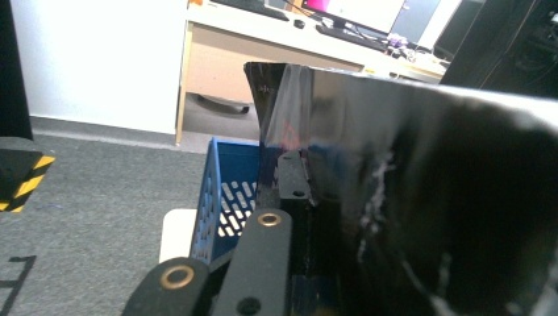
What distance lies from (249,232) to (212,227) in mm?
153

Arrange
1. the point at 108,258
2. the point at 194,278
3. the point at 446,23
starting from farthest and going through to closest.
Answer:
the point at 446,23 > the point at 108,258 > the point at 194,278

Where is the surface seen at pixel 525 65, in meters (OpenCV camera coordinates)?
(1.175, -0.444, 1.354)

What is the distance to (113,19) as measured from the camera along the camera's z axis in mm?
1199

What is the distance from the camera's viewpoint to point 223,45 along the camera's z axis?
1.380m

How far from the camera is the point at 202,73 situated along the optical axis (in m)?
1.449

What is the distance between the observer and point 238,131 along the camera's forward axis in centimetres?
193.3

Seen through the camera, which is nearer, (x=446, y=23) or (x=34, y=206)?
(x=34, y=206)

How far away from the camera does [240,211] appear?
0.317 m

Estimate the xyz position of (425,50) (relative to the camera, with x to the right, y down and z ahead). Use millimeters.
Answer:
(1128, -830, 2192)

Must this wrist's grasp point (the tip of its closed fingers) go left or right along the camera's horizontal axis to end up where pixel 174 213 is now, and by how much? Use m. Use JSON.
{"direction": "left", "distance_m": 0.196}

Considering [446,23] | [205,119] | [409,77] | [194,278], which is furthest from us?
[446,23]

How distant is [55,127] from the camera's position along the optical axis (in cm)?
141.5

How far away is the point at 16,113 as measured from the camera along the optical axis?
1.213m

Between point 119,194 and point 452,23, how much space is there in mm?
2591

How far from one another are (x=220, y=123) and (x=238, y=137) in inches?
6.97

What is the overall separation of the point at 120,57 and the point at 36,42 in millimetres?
317

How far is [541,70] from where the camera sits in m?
1.315

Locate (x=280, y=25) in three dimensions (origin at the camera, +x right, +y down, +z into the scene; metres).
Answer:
(0.007, -0.690, 1.483)

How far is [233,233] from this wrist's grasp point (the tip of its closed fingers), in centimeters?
24.6

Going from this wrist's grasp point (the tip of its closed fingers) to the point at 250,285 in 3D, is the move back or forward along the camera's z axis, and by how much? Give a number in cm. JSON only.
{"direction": "back", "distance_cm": 6.1}

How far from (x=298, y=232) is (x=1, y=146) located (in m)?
1.708

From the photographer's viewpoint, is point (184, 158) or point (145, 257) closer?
point (145, 257)

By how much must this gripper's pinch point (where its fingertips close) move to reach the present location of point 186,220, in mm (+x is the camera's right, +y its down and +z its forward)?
(-173, 102, 386)

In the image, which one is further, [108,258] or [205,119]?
[205,119]

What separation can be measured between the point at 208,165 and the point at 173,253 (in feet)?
0.851

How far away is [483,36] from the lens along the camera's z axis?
1.355 metres
